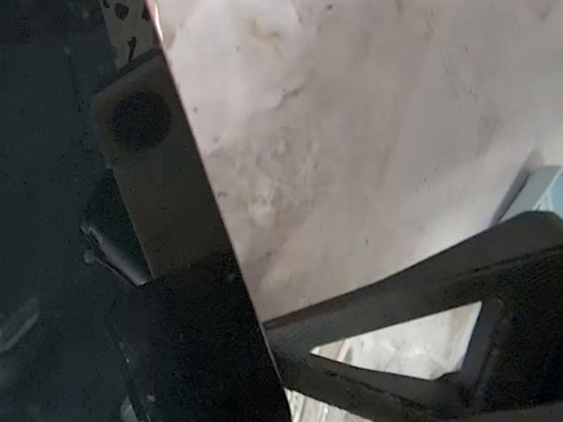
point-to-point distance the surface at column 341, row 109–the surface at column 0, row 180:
13 cm
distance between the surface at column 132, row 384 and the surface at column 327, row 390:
6 cm
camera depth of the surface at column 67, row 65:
12 cm
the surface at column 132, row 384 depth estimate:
13 cm
